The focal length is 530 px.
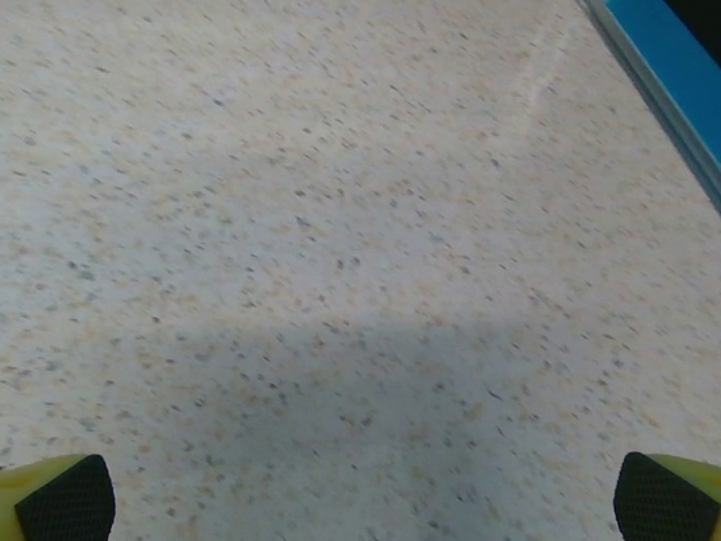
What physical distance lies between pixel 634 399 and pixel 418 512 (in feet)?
0.321

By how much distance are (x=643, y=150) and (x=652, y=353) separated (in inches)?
5.09

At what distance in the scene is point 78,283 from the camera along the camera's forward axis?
0.619 feet

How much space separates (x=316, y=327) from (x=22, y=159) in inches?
5.54

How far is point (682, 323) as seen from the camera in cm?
22.6

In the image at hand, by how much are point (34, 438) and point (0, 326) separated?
4.3 centimetres

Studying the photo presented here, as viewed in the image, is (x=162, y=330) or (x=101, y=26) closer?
(x=162, y=330)

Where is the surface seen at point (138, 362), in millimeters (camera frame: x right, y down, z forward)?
(-75, 31, 176)

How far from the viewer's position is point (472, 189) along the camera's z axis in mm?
249

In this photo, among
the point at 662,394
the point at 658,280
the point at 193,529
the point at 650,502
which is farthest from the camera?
the point at 658,280

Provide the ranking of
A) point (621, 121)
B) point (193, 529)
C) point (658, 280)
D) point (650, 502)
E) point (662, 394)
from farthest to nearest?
point (621, 121) > point (658, 280) > point (662, 394) > point (193, 529) > point (650, 502)

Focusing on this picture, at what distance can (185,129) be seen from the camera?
0.239m

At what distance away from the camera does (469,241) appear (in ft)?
0.758

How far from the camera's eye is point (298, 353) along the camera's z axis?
188 mm

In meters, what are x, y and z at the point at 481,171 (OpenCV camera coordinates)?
(0.059, -0.048, 0.257)

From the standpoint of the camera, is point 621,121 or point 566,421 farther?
point 621,121

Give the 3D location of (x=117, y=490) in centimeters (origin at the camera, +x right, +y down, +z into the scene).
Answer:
(-7.2, 6.6, 15.3)

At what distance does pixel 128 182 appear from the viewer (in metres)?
0.218

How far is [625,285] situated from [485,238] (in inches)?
2.57

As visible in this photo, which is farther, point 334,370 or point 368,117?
point 368,117

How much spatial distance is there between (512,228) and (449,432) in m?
0.103

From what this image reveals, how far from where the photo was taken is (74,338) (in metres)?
0.177

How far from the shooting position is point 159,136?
0.234 metres
